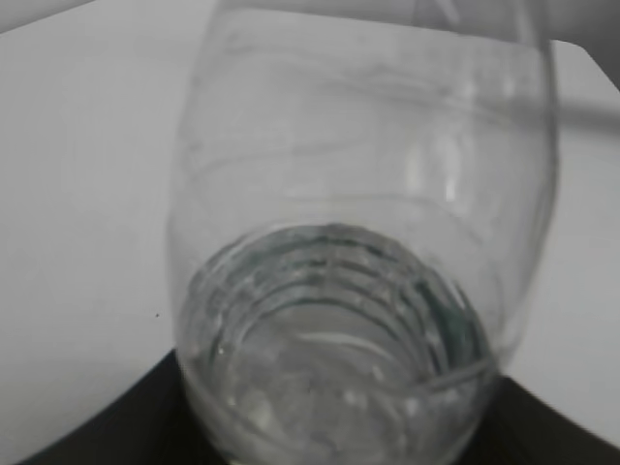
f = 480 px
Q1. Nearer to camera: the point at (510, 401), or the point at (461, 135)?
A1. point at (510, 401)

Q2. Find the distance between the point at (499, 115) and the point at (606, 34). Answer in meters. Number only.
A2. 0.276

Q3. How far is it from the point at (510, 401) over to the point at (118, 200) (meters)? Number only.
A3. 0.235

